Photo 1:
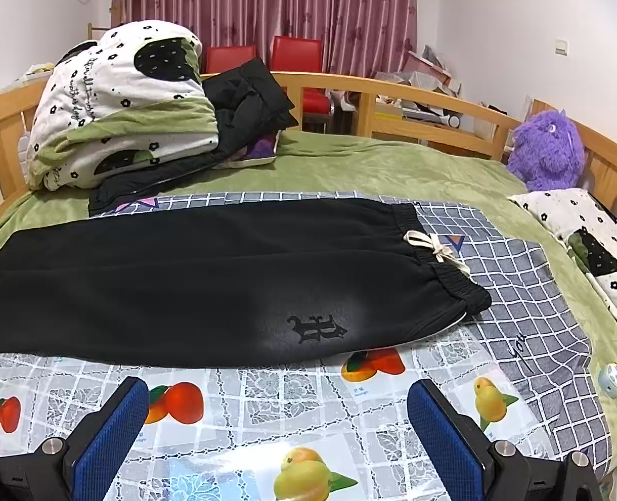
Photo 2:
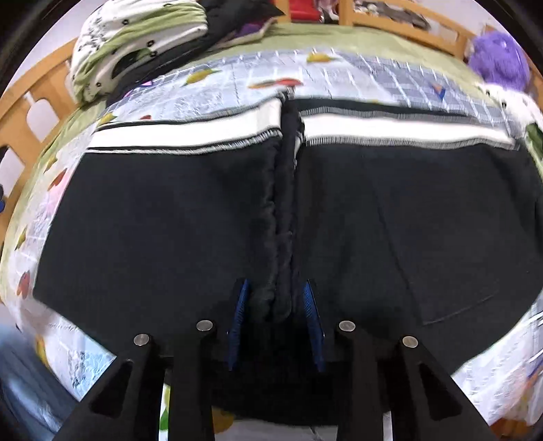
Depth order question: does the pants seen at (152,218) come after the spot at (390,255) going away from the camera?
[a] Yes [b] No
a
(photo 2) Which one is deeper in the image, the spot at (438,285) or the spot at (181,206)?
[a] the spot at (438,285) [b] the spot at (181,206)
b
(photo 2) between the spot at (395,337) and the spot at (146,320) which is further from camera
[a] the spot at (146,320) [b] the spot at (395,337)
a
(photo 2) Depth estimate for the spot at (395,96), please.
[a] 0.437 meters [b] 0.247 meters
b
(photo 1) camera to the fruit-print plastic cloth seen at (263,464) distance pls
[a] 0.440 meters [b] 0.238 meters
b
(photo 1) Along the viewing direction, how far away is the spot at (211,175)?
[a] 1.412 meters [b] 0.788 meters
b
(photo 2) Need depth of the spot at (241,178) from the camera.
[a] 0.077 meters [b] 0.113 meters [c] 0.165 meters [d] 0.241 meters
c
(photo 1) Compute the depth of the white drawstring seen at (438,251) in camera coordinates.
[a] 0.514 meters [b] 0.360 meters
a
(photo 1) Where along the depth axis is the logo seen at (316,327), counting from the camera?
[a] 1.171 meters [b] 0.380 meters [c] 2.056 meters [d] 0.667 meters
b
